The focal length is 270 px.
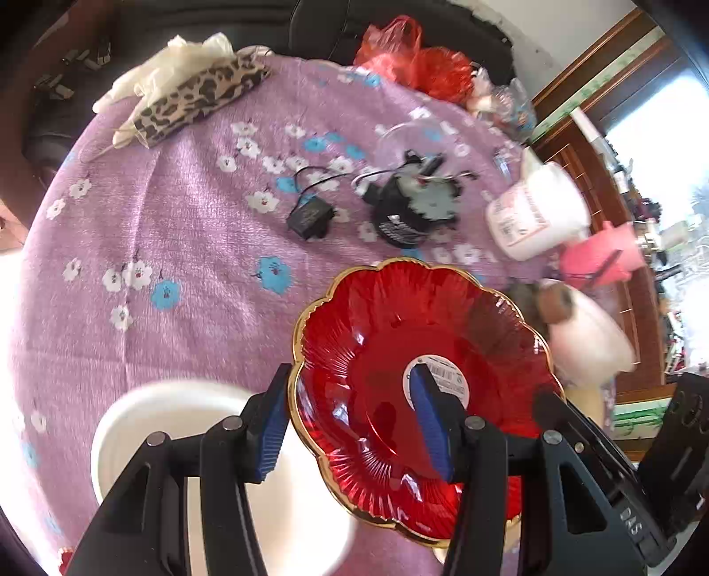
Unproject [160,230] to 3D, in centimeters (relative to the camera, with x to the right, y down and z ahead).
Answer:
(-14.8, -5.2, 16.6)

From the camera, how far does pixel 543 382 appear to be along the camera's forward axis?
13.4cm

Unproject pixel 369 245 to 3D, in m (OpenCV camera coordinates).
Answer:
(0.013, -0.044, 0.224)

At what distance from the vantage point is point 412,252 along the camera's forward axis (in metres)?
0.238

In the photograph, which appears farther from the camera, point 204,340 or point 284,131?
point 284,131

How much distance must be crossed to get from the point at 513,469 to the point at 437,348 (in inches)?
3.87

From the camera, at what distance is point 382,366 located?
0.146 m

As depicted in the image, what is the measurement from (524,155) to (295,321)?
1.633ft

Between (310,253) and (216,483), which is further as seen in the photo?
(310,253)

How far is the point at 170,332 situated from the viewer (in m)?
0.154

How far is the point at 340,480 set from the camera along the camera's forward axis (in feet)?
0.271

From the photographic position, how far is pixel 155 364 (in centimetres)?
14.4

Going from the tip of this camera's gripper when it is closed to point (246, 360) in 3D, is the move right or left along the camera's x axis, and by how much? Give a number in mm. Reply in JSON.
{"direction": "left", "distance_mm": 71}

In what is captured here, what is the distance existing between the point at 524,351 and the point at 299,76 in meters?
0.377

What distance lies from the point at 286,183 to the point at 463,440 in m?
0.222

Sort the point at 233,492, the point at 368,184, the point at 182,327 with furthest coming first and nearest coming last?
the point at 368,184
the point at 182,327
the point at 233,492

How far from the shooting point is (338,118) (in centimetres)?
25.4

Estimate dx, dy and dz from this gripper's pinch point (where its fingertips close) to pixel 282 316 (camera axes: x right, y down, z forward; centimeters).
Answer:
(-5.0, -2.2, 5.4)

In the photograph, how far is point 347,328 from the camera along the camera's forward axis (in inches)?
5.52

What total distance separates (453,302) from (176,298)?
0.609 ft

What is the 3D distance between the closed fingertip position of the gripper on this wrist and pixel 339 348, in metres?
0.013

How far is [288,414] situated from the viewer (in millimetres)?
98

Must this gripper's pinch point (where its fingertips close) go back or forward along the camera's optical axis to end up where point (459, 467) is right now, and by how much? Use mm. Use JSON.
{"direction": "back", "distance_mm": 70}

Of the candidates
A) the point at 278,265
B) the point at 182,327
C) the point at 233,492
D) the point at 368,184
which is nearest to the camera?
the point at 233,492

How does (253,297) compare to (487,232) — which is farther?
(487,232)

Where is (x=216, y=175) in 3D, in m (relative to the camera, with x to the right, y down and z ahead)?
(-0.117, -0.105, 0.193)
